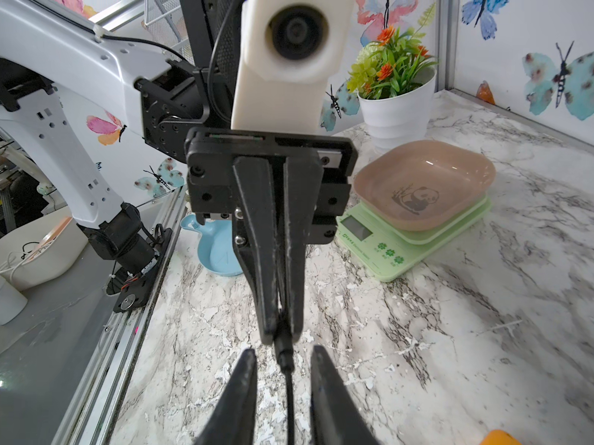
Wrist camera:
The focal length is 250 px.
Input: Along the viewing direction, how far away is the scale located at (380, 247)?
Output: 0.345 m.
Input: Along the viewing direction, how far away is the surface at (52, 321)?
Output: 0.489 m.
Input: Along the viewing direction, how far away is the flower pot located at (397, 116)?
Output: 0.439 m.
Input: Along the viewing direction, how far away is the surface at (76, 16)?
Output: 0.195 m.
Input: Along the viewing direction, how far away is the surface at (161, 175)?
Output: 0.718 m.
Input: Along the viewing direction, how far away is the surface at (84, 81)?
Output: 0.195 m.
